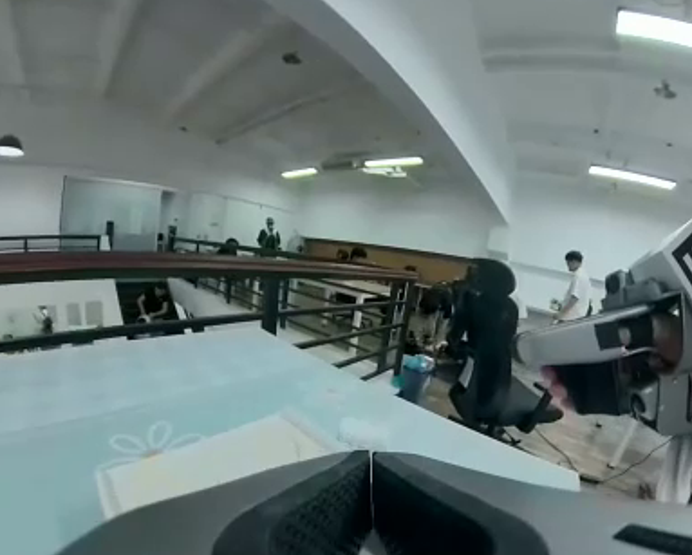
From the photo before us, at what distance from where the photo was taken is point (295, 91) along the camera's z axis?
4.031m

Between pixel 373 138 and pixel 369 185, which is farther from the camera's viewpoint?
pixel 369 185

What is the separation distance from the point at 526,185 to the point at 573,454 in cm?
470.3

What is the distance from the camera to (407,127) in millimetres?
4408

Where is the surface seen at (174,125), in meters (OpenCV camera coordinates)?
(-3.878, -3.515, 5.474)

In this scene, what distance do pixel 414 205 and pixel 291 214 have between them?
3.528m

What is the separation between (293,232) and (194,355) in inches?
274.12

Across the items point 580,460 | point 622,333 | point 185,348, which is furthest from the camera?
point 580,460

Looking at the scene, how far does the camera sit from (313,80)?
3.689 metres

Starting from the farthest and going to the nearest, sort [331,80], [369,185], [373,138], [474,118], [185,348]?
[369,185], [373,138], [331,80], [474,118], [185,348]

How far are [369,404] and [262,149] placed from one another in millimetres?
7197

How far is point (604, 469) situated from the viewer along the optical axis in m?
1.179

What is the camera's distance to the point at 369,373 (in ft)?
6.929

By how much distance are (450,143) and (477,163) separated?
76.2 cm

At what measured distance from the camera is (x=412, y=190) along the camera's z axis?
566.6cm

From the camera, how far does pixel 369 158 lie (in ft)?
18.497

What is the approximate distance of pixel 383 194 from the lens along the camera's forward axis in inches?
237.84

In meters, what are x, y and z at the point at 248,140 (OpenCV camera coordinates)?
(-2.259, -3.202, 6.033)

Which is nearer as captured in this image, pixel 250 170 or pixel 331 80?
pixel 331 80

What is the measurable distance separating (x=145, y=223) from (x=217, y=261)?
259.31 inches

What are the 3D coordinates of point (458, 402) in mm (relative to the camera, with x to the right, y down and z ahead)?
(629, 695, 1352)

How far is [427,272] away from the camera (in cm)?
562.5

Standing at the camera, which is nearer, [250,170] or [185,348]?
[185,348]
